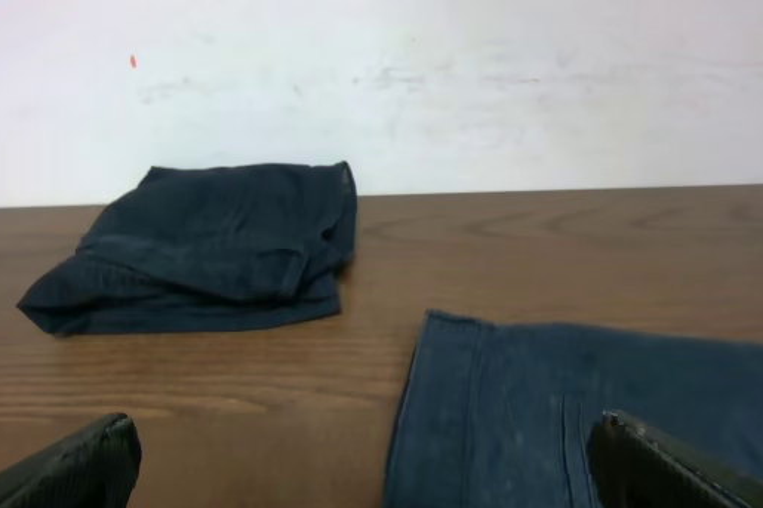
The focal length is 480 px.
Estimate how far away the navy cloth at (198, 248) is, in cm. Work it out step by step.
Physical size ≈ 23.5 cm
Opposite edges: (76, 252), (353, 244)
Size in pixels = √((353 - 76)² + (252 - 244)²) = 277 px
Depth = focal length · physical size / size in pixels = 480 · 23.5 / 277 = 40.7 cm
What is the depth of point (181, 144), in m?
0.56
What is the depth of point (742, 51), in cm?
55.3
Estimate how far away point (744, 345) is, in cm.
36.3
